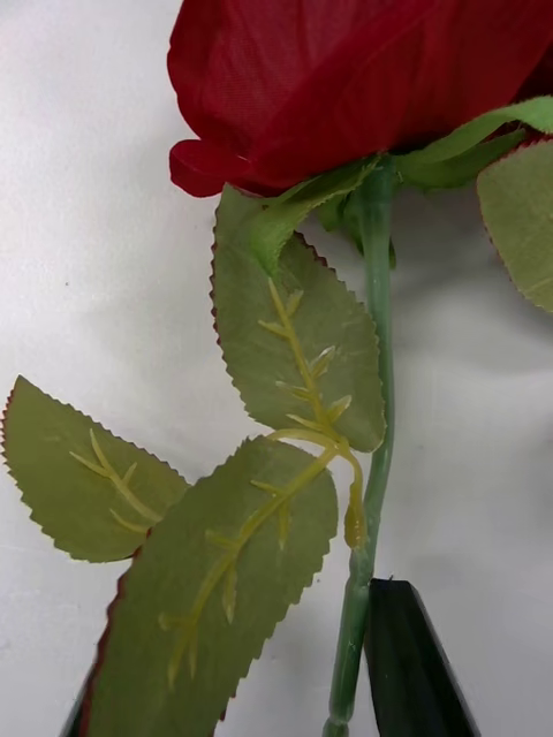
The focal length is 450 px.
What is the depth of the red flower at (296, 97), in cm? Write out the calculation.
True size ≈ 6.6 cm
Endpoints: (177, 97), (514, 97)
Size in pixels = 514 - 177 = 337 px
Depth = focal length * true size / size in pixels = 450 * 6.6 / 337 = 8.8 cm
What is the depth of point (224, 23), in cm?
8.3
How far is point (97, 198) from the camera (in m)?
0.14
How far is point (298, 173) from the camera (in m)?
0.09
